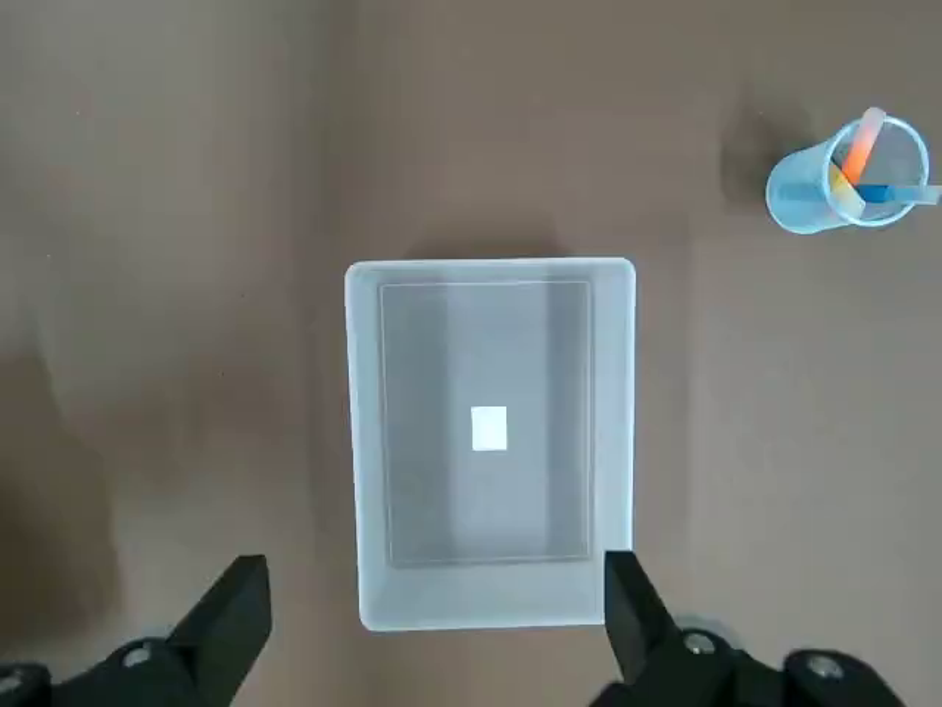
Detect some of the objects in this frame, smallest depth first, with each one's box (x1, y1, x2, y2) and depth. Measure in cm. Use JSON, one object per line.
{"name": "orange marker", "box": [840, 108, 886, 186], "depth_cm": 45.8}
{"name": "yellow marker", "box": [829, 162, 865, 218], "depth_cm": 47.9}
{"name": "blue marker", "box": [855, 184, 942, 205], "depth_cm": 48.9}
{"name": "light blue cup", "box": [765, 116, 930, 234], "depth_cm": 51.4}
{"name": "white plastic tray", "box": [346, 258, 634, 630], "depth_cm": 57.9}

